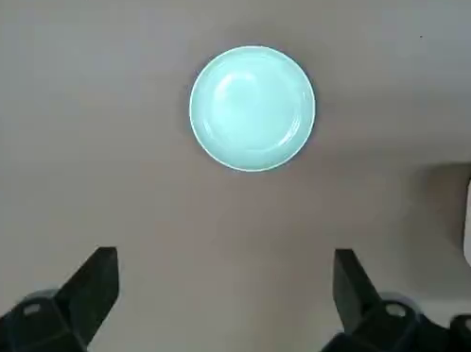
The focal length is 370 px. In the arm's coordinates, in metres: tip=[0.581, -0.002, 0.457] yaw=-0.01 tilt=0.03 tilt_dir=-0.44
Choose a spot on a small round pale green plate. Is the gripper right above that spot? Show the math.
Small round pale green plate: pixel (252, 97)
Going straight down, the gripper lands at: (240, 129)
Offset right in the picture: about 0.020 m
Offset up in the picture: about 0.051 m
Picture right, in the arm's axes = (cos(yaw), sin(yaw)) = (cos(-0.01), sin(-0.01)) = (1.000, -0.010)
Picture up, in the arm's axes = (-sin(yaw), cos(yaw)) = (0.010, 1.000)
Move = offset right * picture right + offset up * picture up = 0.020 * (1.000, -0.010) + 0.051 * (0.010, 1.000) = (0.021, 0.051) m
Goal = tip + move = (0.581, -0.002) + (0.021, 0.051) = (0.602, 0.049) m
Length of the move = sqrt(0.021^2 + 0.051^2) = 0.055 m
Lined up (within 0.02 m)? 0.055 >= 0.02, so no
